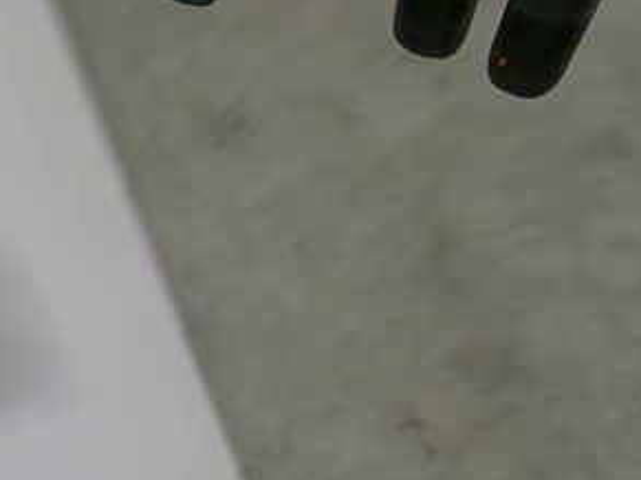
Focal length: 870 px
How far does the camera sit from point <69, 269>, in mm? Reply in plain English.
The estimated depth of point <69, 269> from the camera is 390 mm.

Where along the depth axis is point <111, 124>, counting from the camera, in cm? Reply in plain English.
The camera sees point <111, 124> at a depth of 53.2 cm.

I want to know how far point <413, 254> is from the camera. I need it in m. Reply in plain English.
From where the picture was taken, point <413, 254> is about 0.506 m away.

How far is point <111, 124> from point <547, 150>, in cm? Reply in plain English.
The distance separating point <111, 124> and point <547, 150> is roughly 25.3 cm.

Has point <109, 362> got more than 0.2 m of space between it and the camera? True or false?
True

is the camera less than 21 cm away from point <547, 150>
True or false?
False

